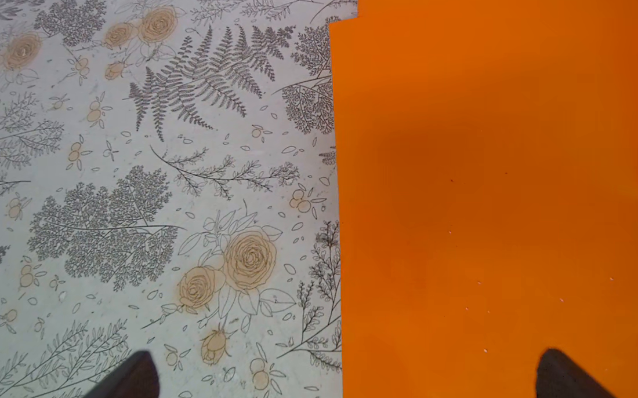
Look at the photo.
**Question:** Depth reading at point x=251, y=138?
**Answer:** approximately 31 centimeters

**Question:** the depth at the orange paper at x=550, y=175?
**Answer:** approximately 23 centimeters

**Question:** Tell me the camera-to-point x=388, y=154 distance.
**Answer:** approximately 25 centimeters

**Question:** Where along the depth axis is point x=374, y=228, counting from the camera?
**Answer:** approximately 25 centimeters

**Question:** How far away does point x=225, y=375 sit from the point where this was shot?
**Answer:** approximately 27 centimeters

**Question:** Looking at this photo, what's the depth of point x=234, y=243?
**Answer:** approximately 29 centimeters

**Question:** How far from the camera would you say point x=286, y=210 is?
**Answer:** approximately 29 centimeters

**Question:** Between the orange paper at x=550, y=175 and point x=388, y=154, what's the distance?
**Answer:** approximately 10 centimeters

